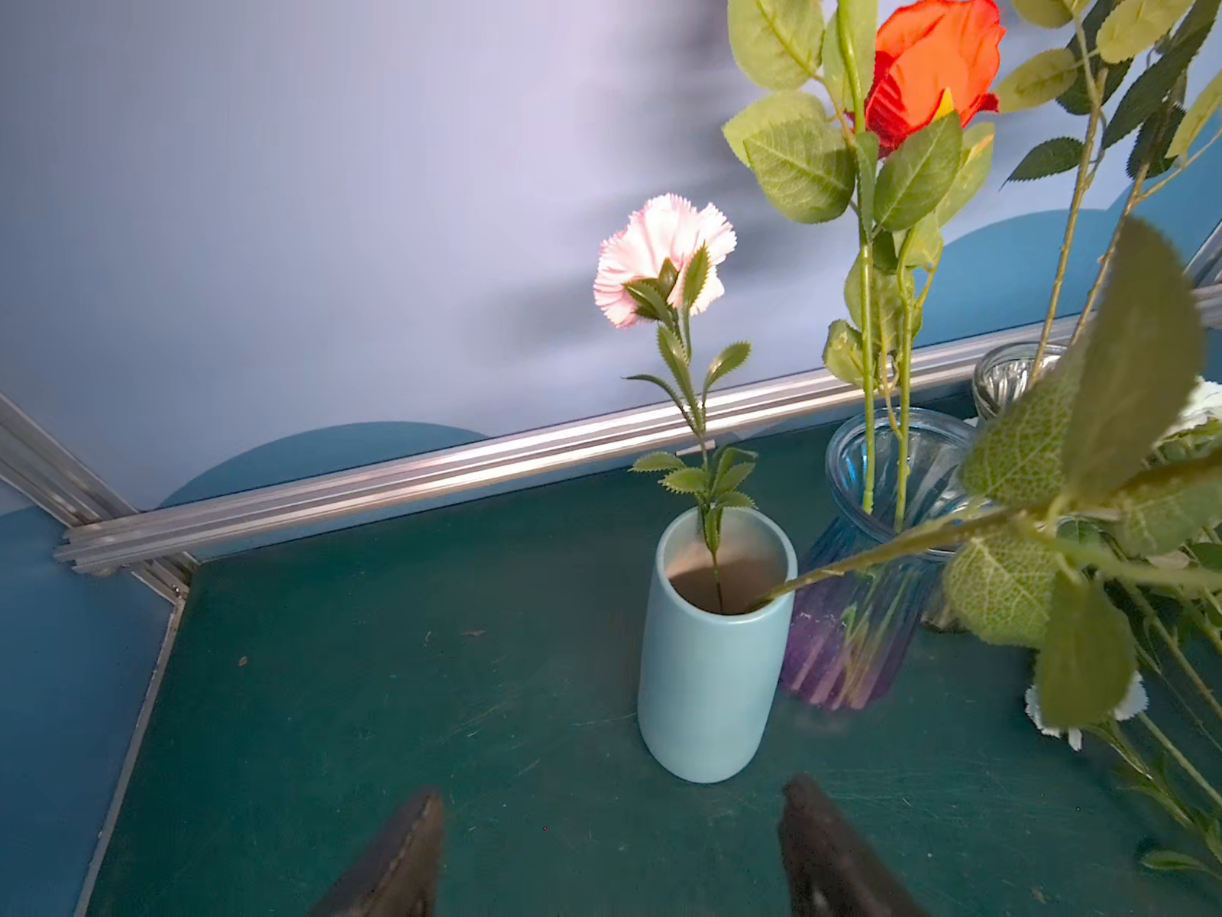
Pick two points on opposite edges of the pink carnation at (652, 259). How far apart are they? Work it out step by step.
Physical size ≈ 7.1 cm
Opposite edges: (597, 269), (735, 245)
Size in the image = sqrt((735 - 597)^2 + (269 - 245)^2) = 140 px
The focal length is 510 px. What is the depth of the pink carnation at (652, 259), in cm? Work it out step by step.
Depth = focal length * physical size / size in the image = 510 * 7.1 / 140 = 25.9 cm
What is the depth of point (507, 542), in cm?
53.1
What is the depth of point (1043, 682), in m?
0.115
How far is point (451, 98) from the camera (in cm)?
33.8
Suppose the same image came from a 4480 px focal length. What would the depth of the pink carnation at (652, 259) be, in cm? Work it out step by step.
Depth = focal length * physical size / size in the image = 4480 * 7.1 / 140 = 227.2 cm
